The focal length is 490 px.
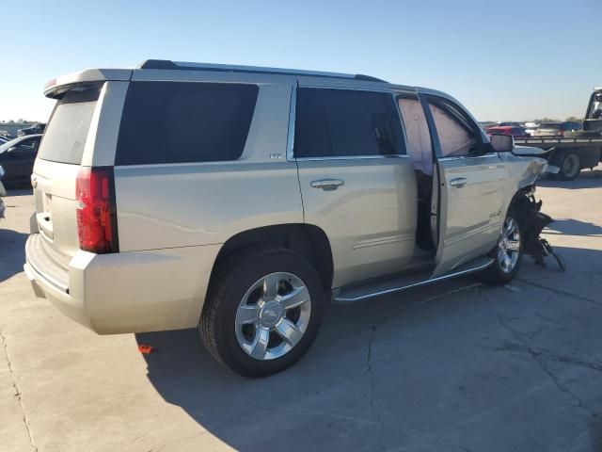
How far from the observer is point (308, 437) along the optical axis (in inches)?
109

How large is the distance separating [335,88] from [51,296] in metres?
2.51

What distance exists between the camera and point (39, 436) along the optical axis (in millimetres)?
2820

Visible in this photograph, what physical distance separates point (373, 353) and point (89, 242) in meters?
2.23

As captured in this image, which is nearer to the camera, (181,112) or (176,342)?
(181,112)

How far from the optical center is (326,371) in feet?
11.5

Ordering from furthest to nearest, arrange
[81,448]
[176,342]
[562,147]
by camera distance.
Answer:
[562,147] → [176,342] → [81,448]

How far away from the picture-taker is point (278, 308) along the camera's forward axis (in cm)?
342

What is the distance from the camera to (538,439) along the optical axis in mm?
2725

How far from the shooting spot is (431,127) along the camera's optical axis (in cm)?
441

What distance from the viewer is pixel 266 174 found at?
325 centimetres

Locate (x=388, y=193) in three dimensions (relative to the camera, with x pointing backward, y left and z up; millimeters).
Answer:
(-3943, -711, 262)

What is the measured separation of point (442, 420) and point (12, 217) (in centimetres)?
946

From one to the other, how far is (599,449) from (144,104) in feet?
10.6

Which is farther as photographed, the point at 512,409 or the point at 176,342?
the point at 176,342

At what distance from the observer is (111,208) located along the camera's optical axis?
276 centimetres

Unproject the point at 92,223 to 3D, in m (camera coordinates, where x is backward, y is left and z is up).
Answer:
(-2.75, 1.18, 0.01)

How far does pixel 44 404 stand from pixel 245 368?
1.30 m

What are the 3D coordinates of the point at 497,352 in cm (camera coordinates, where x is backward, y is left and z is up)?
(-378, -152, -98)

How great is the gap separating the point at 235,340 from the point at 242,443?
679 millimetres

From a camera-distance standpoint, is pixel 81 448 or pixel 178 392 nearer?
pixel 81 448

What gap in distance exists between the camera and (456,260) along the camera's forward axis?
458 centimetres

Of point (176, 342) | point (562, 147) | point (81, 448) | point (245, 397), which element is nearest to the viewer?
point (81, 448)
